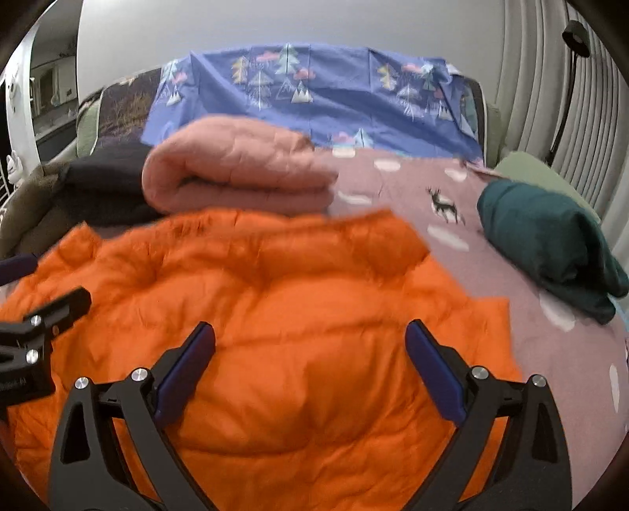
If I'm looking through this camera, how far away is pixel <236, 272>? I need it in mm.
149
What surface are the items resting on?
A bed with a pinkish, white-spotted cover
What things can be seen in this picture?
There is an orange puffy garment, a folded pink quilted item, a rolled dark green item, a blue tree-print cloth, some dark fabric, a bed, a black lamp and black gripper jaws.
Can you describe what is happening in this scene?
An orange puffy garment is spread out on a bed, with black gripper jaws reaching in from the bottom of the view. Behind it are a folded pink quilted item, a rolled dark green item, some dark fabric and a blue cloth printed with trees.
